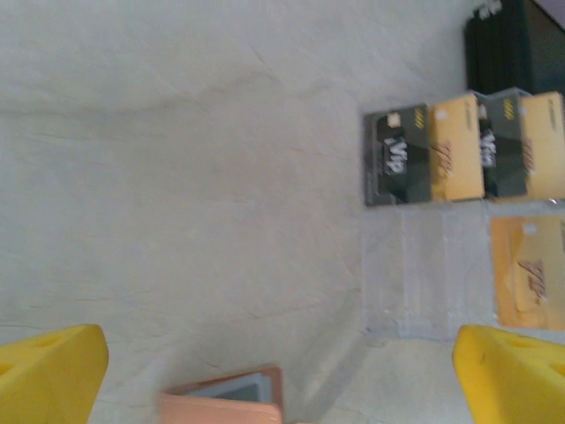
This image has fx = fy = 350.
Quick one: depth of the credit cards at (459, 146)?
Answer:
28.1 centimeters
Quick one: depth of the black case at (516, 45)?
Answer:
37.5 centimeters
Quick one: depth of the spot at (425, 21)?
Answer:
39.6 centimeters
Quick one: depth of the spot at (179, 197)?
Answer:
21.9 centimeters
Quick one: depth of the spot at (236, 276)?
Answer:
23.2 centimeters
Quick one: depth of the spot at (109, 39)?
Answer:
20.9 centimeters
